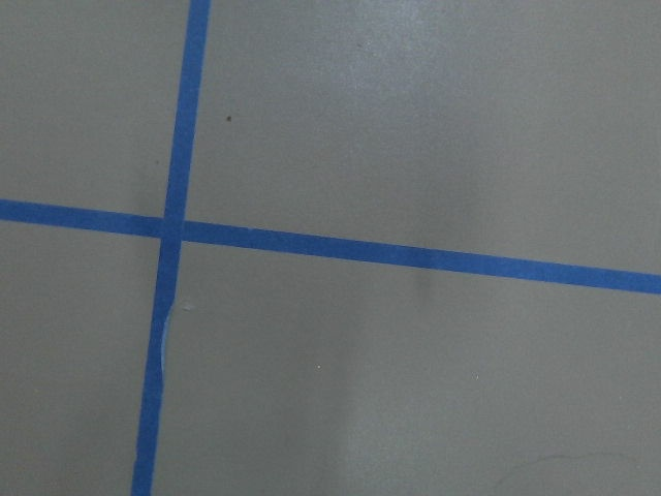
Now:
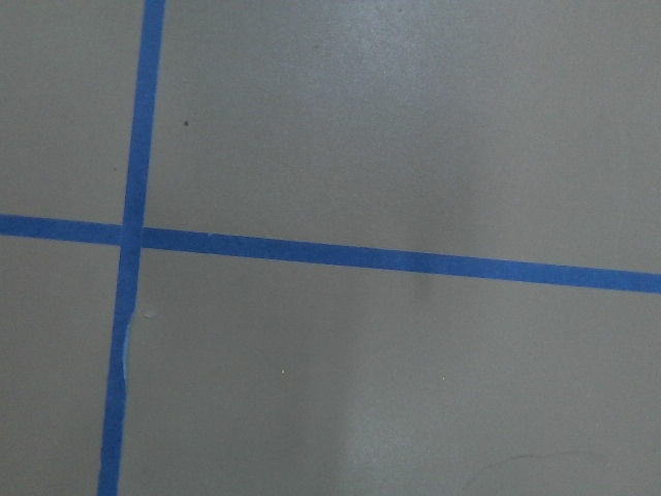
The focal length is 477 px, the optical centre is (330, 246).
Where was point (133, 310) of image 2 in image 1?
[172, 302]
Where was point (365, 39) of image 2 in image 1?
[407, 39]
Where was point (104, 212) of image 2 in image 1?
[146, 204]
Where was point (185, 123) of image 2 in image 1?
[228, 118]
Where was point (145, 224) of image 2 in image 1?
[186, 218]
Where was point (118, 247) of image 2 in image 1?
[159, 239]
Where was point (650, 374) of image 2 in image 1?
out of view
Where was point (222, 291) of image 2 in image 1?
[261, 286]
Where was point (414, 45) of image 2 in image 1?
[456, 46]
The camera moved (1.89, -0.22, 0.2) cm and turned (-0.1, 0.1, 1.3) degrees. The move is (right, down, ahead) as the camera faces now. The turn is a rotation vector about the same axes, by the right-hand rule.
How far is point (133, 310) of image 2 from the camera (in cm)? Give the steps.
In image 1: (172, 302)
Lens distortion: small
Without the rotation = (172, 302) rotated by (0.1, -0.1, -1.3) degrees = (172, 305)
Shift in x = 172 − 133 = 39 px
Pixels from centre = 172 − 330 = -158 px
Depth = (focal length × move right − pixels from centre × move ahead) / shift = (477 × 1.89 − (-158) × 0.2) / 39 = (901.53 − (-31.6)) / 39 = 933.13 / 39 = 23.9 cm
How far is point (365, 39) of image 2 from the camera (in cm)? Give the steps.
In image 1: (407, 39)
Lens distortion: small
Without the rotation = (407, 39) rotated by (0.1, -0.1, -1.3) degrees = (401, 36)
Shift in x = 401 − 365 = 36 px
Pixels from centre = 401 − 330 = 71 px
Depth = (focal length × move right − pixels from centre × move ahead) / shift = (477 × 1.89 − 71 × 0.2) / 36 = (901.53 − 14.2) / 36 = 887.33 / 36 = 24.6 cm
